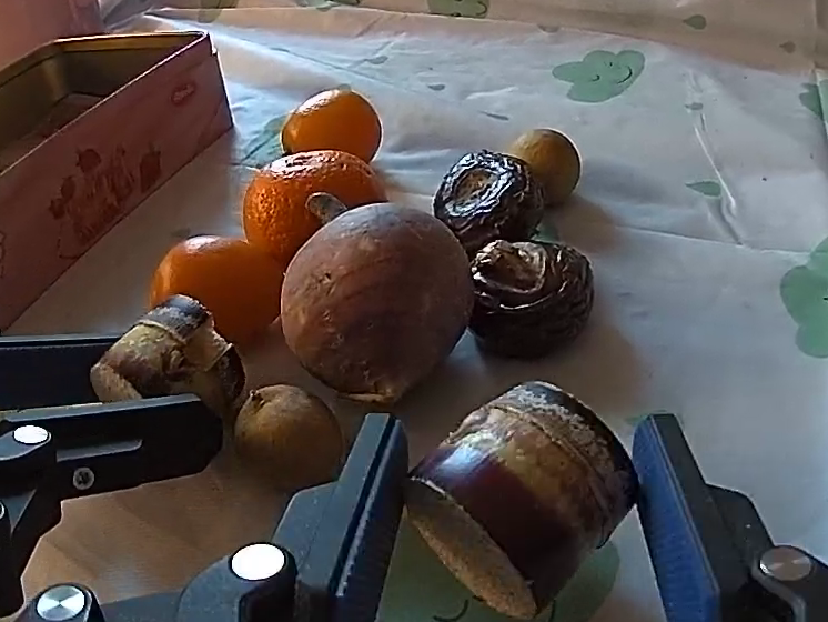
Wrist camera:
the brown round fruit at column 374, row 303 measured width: 4.2 cm
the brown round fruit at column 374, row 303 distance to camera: 14.6 cm
